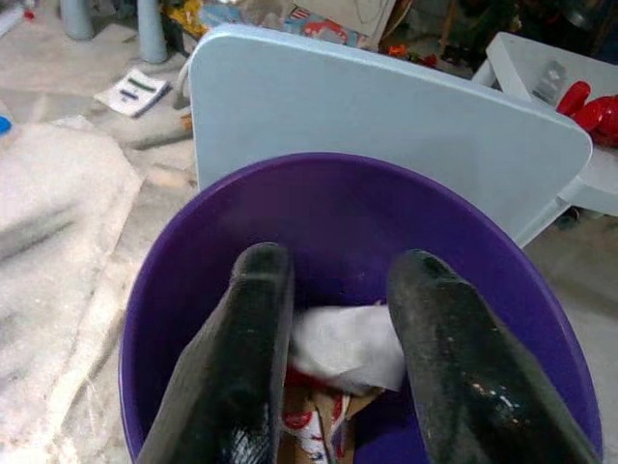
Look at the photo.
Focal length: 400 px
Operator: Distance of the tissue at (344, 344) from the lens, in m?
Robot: 0.396
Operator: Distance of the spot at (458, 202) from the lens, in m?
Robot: 0.311
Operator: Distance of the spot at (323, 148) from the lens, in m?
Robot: 0.352
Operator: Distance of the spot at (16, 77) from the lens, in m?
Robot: 1.028
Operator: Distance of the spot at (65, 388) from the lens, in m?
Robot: 0.661
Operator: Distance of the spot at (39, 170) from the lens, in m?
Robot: 0.885
